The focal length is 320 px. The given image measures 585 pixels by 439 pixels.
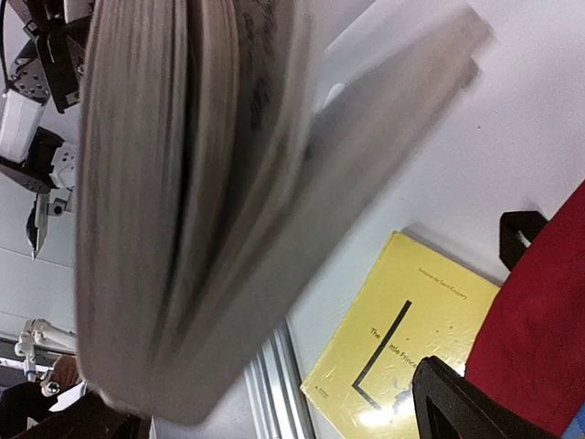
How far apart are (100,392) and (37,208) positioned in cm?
69.3

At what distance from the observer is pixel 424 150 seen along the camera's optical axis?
0.325 metres

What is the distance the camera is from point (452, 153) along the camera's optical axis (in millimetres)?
299

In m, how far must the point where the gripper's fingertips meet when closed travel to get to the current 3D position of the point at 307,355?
0.299

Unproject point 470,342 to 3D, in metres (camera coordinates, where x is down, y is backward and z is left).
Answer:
(0.104, -0.223, -0.157)

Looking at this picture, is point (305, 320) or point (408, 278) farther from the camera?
point (305, 320)

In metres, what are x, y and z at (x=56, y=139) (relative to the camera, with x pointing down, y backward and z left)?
(-0.133, -0.412, 0.378)

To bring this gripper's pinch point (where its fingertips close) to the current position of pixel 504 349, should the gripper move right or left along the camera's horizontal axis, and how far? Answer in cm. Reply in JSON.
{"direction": "right", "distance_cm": 16.5}

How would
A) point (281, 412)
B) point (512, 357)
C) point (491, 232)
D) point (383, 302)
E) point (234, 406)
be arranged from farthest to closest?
point (234, 406)
point (281, 412)
point (383, 302)
point (491, 232)
point (512, 357)

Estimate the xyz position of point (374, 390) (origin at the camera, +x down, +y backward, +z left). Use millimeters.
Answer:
(169, -274, -88)

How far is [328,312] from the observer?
1.200 ft

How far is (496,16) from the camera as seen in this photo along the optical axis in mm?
276

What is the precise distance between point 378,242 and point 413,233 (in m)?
0.043

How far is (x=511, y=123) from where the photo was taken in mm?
251

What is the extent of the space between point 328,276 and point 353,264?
3.8 cm

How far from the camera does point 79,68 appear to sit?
175 mm

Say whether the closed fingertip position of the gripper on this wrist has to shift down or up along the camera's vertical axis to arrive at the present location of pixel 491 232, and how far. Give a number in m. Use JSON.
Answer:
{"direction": "up", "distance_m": 0.040}

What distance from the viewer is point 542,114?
0.741ft

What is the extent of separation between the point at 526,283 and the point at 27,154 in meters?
0.643

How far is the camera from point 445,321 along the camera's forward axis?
0.809 ft

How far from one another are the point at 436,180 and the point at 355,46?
299mm

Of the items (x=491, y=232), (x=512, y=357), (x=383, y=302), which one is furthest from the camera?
(x=383, y=302)

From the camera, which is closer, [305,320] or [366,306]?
[366,306]

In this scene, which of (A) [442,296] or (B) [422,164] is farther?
(B) [422,164]

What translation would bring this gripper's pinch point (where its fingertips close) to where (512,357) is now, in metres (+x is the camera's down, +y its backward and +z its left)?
(0.052, -0.086, -0.168)

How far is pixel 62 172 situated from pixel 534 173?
0.613m

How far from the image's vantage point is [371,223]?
0.355m
